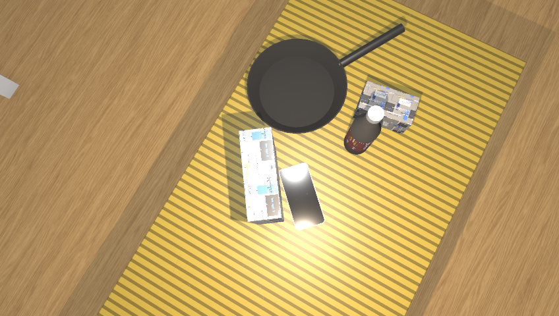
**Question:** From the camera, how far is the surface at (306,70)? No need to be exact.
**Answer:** I'd estimate 38 in.

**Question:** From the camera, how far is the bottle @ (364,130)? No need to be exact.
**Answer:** I'd estimate 30 in.

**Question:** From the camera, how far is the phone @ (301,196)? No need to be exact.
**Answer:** I'd estimate 36 in.

